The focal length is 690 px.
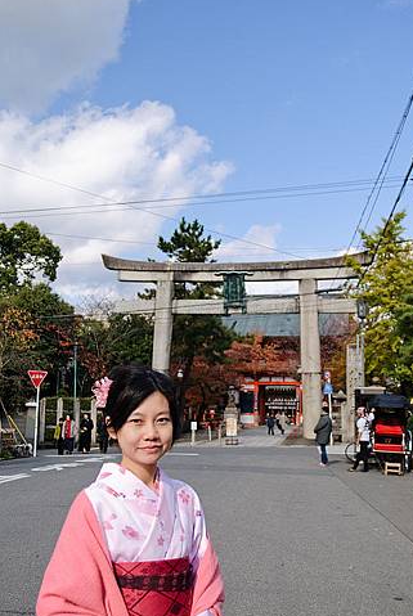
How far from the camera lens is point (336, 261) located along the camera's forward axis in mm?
31207

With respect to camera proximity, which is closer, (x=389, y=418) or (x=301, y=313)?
(x=389, y=418)

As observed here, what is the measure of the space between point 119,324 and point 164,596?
38437 millimetres

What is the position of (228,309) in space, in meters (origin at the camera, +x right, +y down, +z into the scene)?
(1.02, 0.06, 31.97)

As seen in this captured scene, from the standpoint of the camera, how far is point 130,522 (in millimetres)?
2302

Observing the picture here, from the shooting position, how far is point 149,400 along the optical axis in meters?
2.52

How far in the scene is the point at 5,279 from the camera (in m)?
37.0

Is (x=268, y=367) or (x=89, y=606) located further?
(x=268, y=367)

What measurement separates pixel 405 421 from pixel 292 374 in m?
38.7

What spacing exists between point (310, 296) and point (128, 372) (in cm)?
2947

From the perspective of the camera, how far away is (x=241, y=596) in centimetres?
571

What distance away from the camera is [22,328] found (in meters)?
28.2

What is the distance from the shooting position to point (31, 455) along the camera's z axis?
24.5 metres

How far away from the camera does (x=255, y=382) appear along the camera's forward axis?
57.6 metres

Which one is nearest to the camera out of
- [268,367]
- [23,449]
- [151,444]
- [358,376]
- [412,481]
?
[151,444]

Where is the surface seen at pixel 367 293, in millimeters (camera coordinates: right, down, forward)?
(6342, -554, 26977)

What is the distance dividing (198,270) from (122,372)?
97.9ft

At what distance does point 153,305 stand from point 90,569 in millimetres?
30516

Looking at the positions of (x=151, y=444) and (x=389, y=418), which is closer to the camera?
(x=151, y=444)

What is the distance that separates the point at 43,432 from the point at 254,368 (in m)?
25.5

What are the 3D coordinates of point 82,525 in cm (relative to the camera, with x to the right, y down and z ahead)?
(-40, 71, 223)

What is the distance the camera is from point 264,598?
5.65 meters

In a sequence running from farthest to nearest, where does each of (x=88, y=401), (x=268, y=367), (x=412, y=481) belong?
(x=268, y=367) → (x=88, y=401) → (x=412, y=481)
